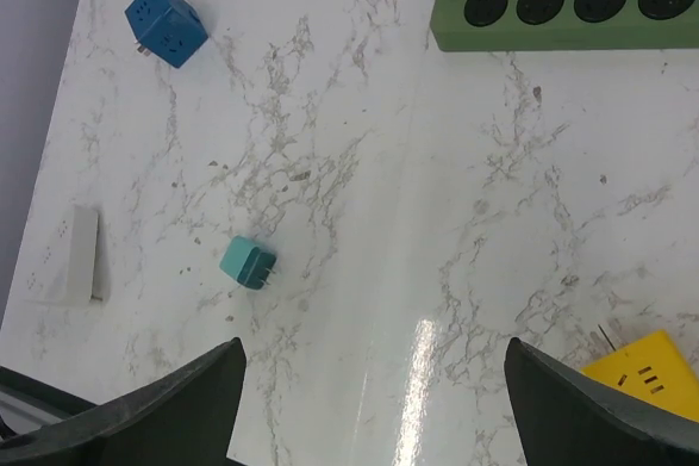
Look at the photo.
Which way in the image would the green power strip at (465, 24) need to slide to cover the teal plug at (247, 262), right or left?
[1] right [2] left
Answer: 2
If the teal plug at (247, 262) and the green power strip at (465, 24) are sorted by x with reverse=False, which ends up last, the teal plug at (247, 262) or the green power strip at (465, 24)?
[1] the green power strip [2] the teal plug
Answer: 1
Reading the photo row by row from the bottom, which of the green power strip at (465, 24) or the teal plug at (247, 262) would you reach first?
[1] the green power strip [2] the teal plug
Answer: 2
